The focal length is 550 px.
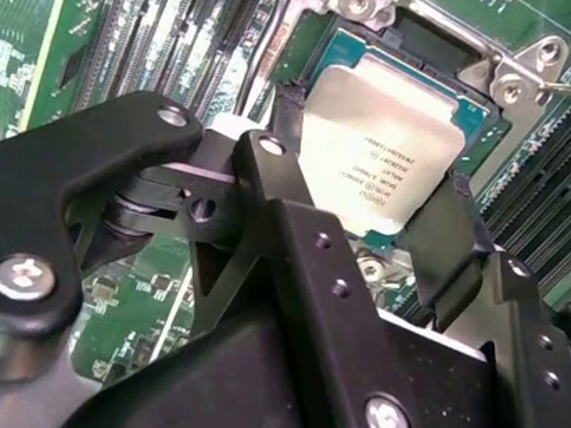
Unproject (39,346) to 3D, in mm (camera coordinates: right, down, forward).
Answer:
(-27, 15, 63)

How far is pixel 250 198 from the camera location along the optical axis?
0.103 meters

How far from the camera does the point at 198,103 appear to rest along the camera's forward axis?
149mm

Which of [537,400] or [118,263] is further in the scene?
[118,263]

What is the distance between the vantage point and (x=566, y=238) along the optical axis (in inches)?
6.58

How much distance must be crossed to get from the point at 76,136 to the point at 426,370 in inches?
2.67

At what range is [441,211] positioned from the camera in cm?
14.7

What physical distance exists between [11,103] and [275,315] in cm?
11.6

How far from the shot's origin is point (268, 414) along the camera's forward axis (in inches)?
2.58

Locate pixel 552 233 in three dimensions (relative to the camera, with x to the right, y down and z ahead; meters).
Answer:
(0.084, 0.006, 0.167)

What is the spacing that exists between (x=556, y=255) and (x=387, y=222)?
59 mm

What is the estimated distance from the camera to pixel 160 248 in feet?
0.602

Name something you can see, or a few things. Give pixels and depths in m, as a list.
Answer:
- chip (384, 140): 0.145 m
- socket (426, 35): 0.135 m

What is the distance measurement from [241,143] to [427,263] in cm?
6.1

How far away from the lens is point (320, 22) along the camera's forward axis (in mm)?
136

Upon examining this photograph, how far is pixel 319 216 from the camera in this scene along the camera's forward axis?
93mm

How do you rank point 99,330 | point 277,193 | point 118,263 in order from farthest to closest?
point 99,330, point 118,263, point 277,193

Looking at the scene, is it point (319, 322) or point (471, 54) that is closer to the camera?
point (319, 322)
